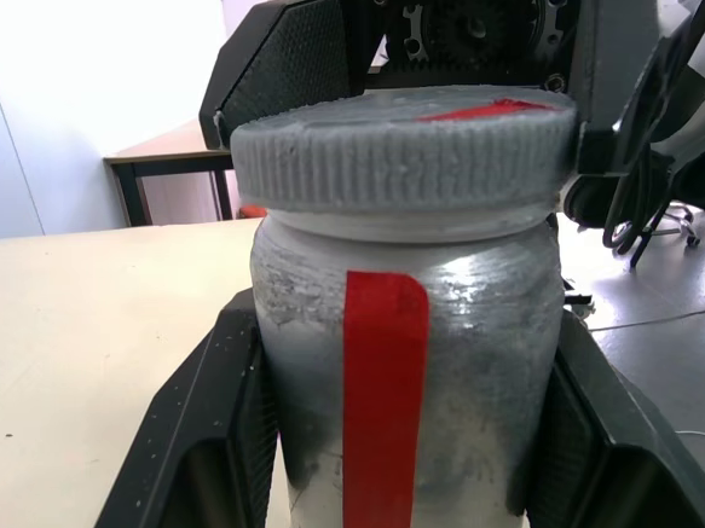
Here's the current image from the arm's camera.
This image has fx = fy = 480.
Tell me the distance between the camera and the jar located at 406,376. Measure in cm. 6.0 centimeters
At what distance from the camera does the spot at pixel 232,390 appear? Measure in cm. 6.4 centimeters
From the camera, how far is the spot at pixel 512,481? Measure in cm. 6.9 centimeters
